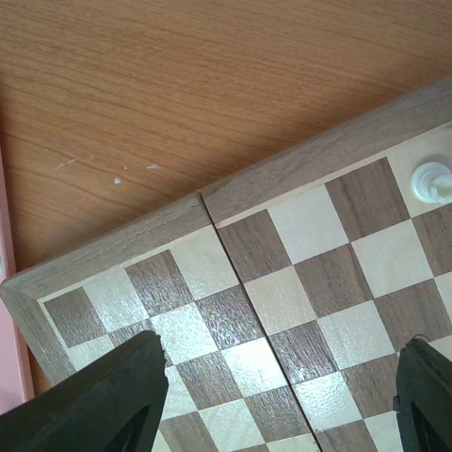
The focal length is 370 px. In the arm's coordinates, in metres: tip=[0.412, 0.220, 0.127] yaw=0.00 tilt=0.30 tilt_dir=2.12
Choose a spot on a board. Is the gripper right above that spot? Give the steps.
Board: pixel (284, 282)
Spot straight below the gripper: (314, 260)
Error right in the picture ≈ -0.014 m
Error up in the picture ≈ -0.011 m
Picture right, in the arm's axes = (cos(yaw), sin(yaw)) = (cos(0.00), sin(0.00)) = (1.000, 0.000)
Picture up, in the arm's axes = (-sin(yaw), cos(yaw)) = (0.000, 1.000)
Move = error right · picture right + error up · picture up = -0.014 · (1.000, 0.000) + (-0.011) · (0.000, 1.000) = (-0.014, -0.011) m
Target = tip + move = (0.412, 0.220) + (-0.014, -0.011) = (0.398, 0.209) m
Distance to move = √((-0.014)² + (-0.011)²) = 0.018 m
Lined up (within 0.02 m)? 0.018 < 0.02, so yes
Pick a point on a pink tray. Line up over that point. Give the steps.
Pink tray: pixel (4, 372)
Spot straight below the gripper: (314, 260)
Error right in the picture ≈ -0.217 m
Error up in the picture ≈ -0.100 m
Picture right, in the arm's axes = (cos(yaw), sin(yaw)) = (cos(0.00), sin(0.00)) = (1.000, 0.000)
Picture up, in the arm's axes = (-sin(yaw), cos(yaw)) = (0.000, 1.000)
Move = error right · picture right + error up · picture up = -0.217 · (1.000, 0.000) + (-0.100) · (0.000, 1.000) = (-0.217, -0.100) m
Target = tip + move = (0.412, 0.220) + (-0.217, -0.100) = (0.195, 0.120) m
Distance to move = √((-0.217)² + (-0.100)²) = 0.239 m
Lined up before moving (within 0.02 m)? 0.239 ≥ 0.02, so no
